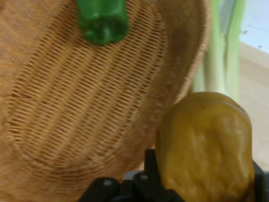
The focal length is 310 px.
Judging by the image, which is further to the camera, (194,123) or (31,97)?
(31,97)

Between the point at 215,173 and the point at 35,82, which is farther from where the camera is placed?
the point at 35,82

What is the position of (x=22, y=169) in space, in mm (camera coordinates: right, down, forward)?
(-139, 86, 392)

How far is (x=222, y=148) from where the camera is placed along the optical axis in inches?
5.34

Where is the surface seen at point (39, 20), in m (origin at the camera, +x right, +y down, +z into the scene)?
(-0.130, -0.110, 0.435)

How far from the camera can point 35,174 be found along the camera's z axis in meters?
0.392

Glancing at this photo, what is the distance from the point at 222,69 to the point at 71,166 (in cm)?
22.7

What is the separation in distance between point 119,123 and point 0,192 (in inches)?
6.22

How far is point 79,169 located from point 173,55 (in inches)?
7.66

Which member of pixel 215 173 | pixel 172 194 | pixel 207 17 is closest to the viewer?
pixel 172 194

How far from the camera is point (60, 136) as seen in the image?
0.404 m

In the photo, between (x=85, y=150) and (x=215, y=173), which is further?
(x=85, y=150)

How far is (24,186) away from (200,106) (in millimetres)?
298

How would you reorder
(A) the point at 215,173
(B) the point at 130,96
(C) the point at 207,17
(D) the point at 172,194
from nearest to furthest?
1. (D) the point at 172,194
2. (A) the point at 215,173
3. (C) the point at 207,17
4. (B) the point at 130,96

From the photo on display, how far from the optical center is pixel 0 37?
408 mm

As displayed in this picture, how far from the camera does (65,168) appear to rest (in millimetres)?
394

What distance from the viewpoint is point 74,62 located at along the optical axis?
0.427 m

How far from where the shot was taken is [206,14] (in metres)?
0.362

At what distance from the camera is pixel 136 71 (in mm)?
422

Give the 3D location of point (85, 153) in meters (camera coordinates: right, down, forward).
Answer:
(-0.062, 0.067, 0.397)

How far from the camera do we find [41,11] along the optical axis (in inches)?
17.15

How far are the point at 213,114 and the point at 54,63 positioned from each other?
1.070 feet

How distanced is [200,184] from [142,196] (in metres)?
0.030
